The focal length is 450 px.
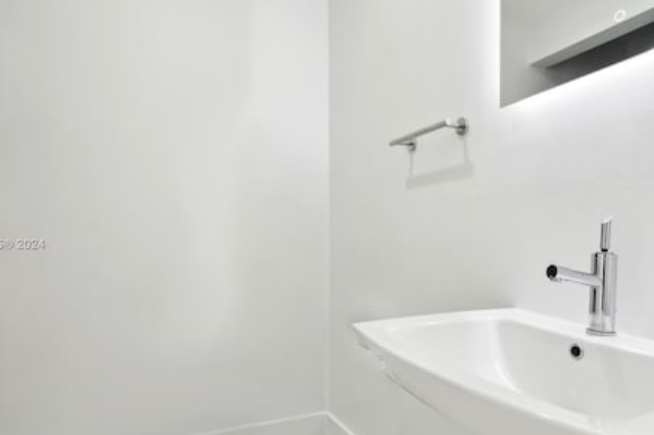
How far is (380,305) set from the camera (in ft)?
5.67

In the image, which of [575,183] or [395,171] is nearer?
[575,183]

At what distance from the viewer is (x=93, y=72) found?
5.96ft

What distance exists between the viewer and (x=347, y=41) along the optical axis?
2.03 metres

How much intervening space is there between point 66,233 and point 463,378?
166 centimetres

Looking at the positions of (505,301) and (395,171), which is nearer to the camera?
(505,301)

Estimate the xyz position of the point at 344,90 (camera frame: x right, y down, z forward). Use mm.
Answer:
(81, -559, 2050)

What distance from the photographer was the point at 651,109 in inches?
34.2

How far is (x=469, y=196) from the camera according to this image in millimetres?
1316

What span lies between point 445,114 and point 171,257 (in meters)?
1.23

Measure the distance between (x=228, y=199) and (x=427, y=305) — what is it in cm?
101

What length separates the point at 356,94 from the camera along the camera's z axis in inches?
76.6

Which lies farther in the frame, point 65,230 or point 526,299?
point 65,230

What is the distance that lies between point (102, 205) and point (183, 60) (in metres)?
0.69

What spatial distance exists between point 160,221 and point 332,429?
3.99 feet

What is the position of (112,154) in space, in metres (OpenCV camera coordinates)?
(-0.85, -0.25, 1.83)

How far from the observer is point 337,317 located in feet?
6.80

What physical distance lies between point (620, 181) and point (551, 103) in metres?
0.27

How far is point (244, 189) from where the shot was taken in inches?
80.5

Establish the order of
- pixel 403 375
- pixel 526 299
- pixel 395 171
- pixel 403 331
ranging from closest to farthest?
pixel 403 375 < pixel 403 331 < pixel 526 299 < pixel 395 171

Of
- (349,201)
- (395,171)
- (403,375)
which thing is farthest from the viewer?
(349,201)

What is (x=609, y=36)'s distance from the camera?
964mm

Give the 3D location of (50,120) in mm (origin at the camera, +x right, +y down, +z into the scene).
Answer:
(-1042, -362, 1747)
